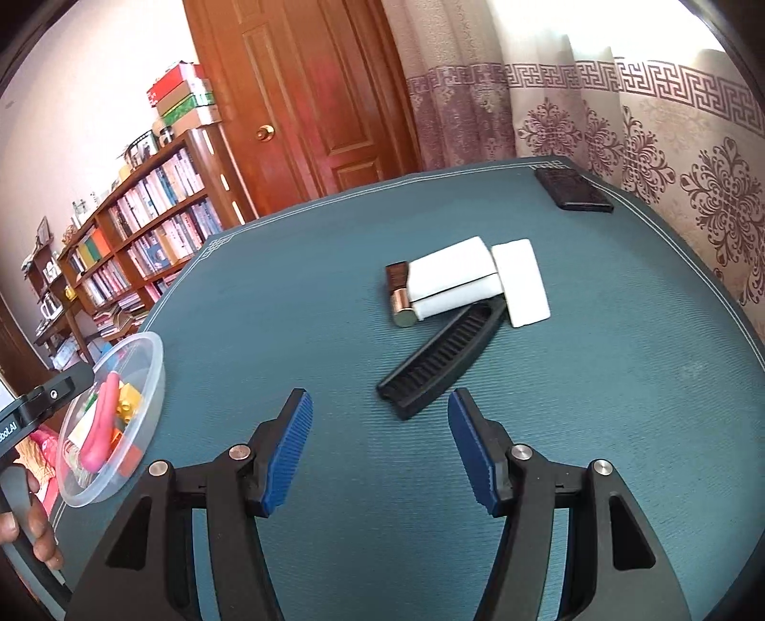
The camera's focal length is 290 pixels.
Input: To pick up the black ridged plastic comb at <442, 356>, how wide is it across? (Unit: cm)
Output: 3.0 cm
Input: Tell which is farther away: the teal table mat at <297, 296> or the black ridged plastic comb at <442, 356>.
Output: The teal table mat
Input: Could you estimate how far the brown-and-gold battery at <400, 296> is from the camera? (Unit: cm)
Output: 21.3 cm
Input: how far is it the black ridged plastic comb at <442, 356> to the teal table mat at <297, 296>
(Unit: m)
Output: 0.170 m
